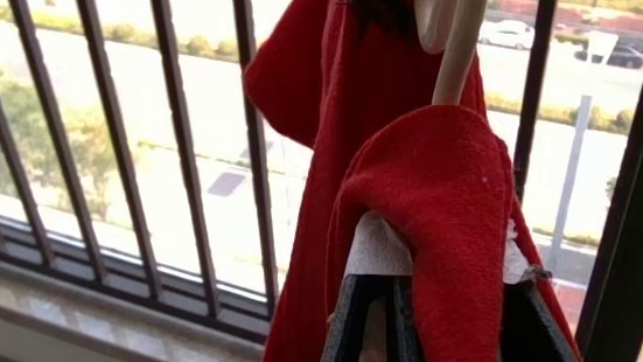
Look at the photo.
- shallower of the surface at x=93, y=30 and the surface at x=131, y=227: the surface at x=93, y=30
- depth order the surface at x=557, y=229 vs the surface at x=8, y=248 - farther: the surface at x=8, y=248
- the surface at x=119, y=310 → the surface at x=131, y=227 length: 0.2 m
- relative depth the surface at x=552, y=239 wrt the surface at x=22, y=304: -0.5 m
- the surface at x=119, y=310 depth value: 1.5 m
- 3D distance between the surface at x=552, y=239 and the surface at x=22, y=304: 1.1 m
